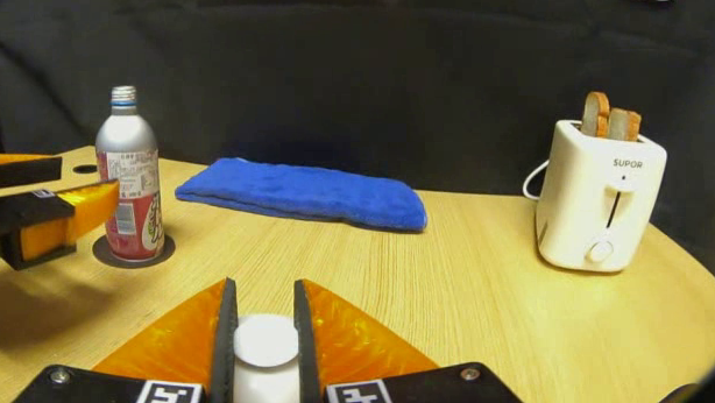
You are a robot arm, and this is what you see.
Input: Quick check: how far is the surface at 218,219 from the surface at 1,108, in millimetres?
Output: 848
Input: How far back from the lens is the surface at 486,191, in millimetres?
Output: 612
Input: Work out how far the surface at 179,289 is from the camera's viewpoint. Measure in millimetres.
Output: 332
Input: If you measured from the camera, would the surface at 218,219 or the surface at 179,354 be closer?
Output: surface at 179,354
